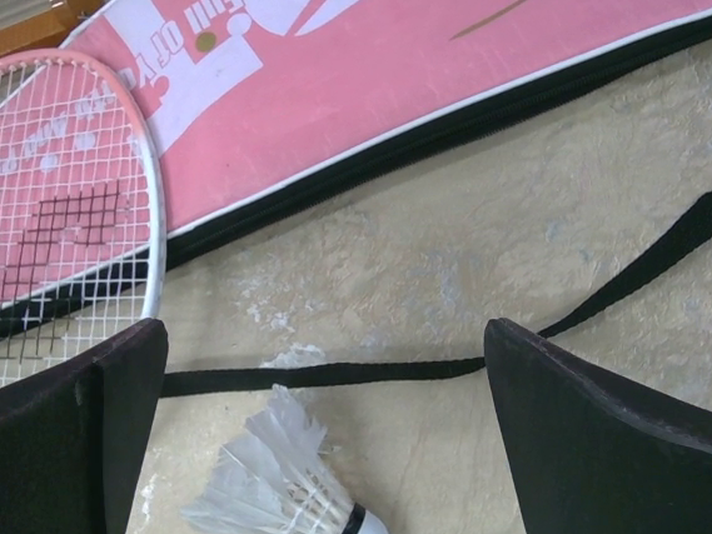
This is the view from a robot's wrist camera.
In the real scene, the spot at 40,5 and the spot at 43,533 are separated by 36.8 centimeters, point to point.
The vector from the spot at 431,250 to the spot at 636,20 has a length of 13.1 centimeters.
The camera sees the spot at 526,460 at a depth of 12.1 centimeters.
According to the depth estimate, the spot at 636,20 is 23.6 centimeters from the camera.
